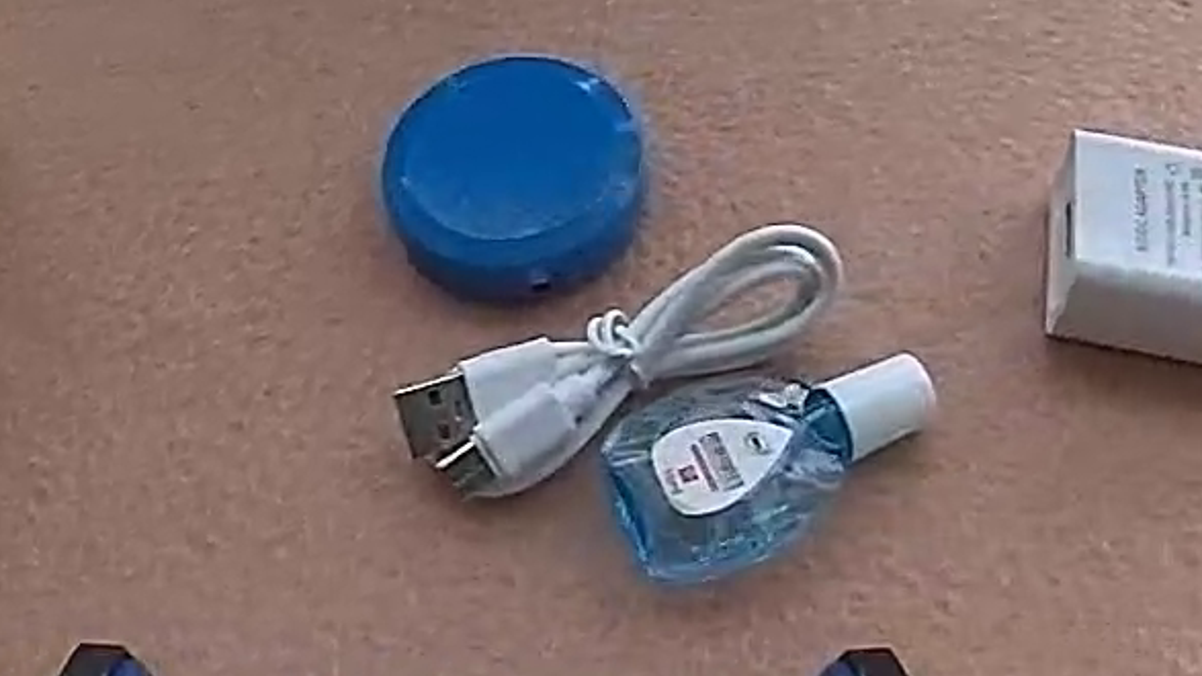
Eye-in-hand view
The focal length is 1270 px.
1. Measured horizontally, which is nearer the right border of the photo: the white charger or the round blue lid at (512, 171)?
the white charger
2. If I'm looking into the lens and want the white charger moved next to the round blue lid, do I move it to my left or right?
right
